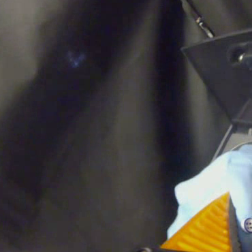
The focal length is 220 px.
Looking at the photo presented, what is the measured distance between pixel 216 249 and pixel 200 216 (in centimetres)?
3.1

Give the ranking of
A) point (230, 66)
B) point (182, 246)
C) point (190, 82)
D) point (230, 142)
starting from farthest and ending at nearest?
point (190, 82)
point (230, 142)
point (230, 66)
point (182, 246)

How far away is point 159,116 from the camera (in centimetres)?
49.3

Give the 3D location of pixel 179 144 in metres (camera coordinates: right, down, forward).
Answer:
(0.124, 0.050, 0.514)

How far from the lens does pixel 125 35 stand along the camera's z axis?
17.25 inches

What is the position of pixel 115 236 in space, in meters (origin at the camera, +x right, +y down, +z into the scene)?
(-0.060, 0.274, 0.451)

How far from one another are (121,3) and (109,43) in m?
0.10

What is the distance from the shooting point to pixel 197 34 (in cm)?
48.9

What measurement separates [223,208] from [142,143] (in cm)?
36.8

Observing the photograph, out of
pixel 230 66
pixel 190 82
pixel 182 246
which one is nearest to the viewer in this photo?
pixel 182 246

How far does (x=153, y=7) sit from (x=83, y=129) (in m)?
0.33

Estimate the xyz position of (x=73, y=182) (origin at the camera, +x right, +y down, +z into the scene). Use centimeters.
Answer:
(-11.7, 12.1, 42.5)

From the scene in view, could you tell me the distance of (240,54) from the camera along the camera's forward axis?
8.17 inches

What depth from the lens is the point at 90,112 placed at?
44.2cm

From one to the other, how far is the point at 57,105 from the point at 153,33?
26.7 cm

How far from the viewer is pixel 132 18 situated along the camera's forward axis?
0.43 m

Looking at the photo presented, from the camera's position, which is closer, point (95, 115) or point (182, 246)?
point (182, 246)

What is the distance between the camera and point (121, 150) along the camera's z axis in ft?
1.52

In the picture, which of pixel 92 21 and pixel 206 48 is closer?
pixel 206 48

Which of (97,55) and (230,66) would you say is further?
(97,55)

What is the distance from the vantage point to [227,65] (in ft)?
0.80

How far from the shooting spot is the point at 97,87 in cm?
44.5

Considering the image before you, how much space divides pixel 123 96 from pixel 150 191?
235 millimetres
